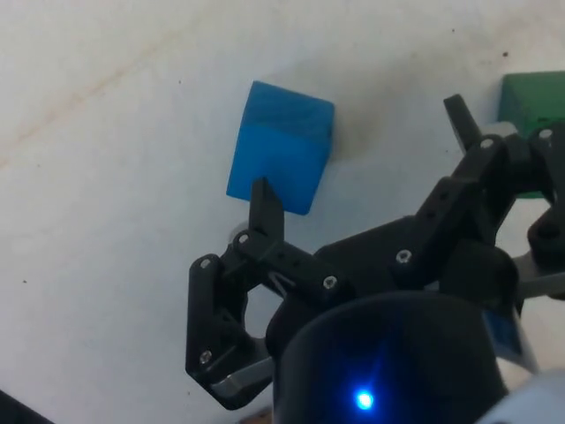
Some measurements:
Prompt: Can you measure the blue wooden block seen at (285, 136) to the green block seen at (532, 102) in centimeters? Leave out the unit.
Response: 12.2

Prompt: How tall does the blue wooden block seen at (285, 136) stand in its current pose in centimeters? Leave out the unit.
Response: 5.4

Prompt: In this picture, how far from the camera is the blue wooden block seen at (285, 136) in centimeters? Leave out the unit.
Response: 27.4

